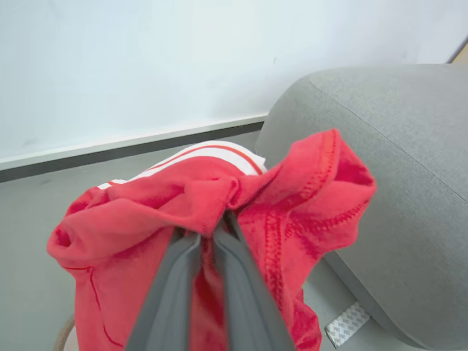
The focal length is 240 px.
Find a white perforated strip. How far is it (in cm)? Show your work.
Location: (344, 323)
Endpoints: (339, 315), (354, 333)
Apparent span = √((354 − 339)² + (333 − 315)²) = 23 px
Physical span ≈ 4.6 cm
Distance = focal length × physical span ÷ apparent span = 240 × 4.6 ÷ 23 = 48.0 cm
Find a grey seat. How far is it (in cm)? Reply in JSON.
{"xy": [425, 171], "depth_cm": 34.6}
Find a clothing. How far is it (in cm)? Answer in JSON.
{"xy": [288, 204], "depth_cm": 9.8}
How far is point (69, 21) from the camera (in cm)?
42.7
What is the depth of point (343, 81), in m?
0.464
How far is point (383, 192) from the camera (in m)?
0.378
